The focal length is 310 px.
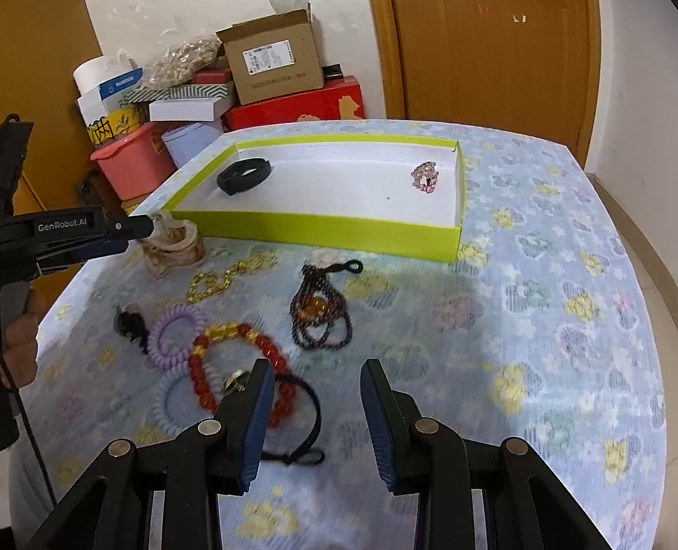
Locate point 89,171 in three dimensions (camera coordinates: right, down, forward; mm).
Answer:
(-770, -342, 684)

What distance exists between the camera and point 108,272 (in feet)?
0.895

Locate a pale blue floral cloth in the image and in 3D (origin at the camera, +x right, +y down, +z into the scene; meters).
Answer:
[567,276], at (0.175, -0.001, 0.187)

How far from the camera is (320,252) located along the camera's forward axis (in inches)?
9.37

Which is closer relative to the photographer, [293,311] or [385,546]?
[385,546]

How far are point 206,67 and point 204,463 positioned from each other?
932mm

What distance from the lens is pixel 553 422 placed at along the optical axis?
12.3cm

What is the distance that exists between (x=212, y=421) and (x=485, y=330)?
15.9 centimetres

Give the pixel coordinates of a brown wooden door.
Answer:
[492, 43]

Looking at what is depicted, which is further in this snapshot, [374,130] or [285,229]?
[374,130]

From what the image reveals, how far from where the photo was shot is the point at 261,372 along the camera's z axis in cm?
10.1

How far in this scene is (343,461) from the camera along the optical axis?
0.132m

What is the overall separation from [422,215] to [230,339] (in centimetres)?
18.0

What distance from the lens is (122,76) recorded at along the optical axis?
25.20 inches

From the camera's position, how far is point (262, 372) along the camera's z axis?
10.1cm

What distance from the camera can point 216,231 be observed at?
267 mm

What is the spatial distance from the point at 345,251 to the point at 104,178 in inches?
37.62

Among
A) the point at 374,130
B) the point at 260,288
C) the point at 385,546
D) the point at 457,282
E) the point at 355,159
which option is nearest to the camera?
the point at 385,546

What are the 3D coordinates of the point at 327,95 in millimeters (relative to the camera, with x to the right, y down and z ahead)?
(-23, -509, 762)
